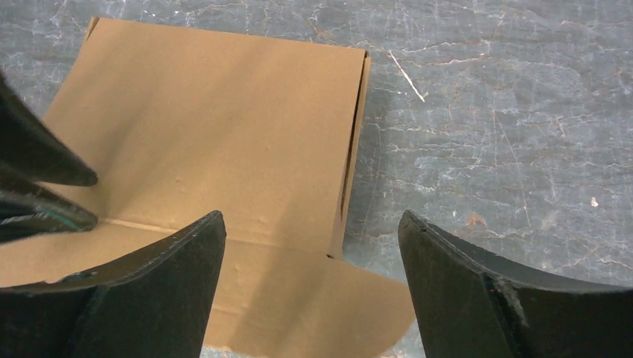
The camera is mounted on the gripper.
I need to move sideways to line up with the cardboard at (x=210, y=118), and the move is 3.1 inches left.
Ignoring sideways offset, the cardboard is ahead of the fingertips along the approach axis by 4.3 inches.
